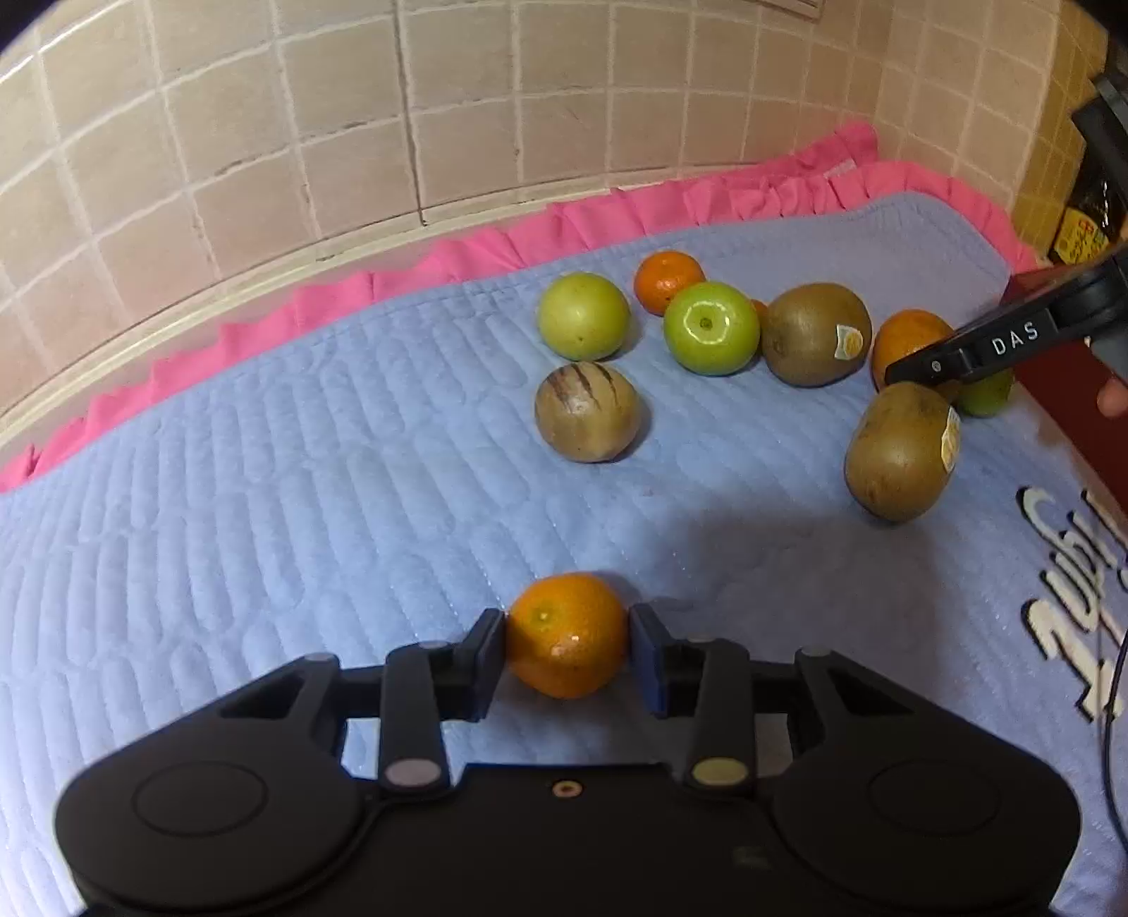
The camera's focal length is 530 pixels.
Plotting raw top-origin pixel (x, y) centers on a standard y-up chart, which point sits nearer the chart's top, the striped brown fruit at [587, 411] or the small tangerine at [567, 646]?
the small tangerine
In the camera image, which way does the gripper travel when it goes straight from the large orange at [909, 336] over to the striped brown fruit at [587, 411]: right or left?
left
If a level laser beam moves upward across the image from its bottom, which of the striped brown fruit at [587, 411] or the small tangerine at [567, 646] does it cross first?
the small tangerine
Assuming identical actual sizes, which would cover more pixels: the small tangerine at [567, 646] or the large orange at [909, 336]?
the small tangerine
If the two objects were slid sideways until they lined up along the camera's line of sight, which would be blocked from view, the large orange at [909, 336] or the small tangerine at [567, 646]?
the large orange
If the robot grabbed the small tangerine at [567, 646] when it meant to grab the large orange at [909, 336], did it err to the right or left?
left
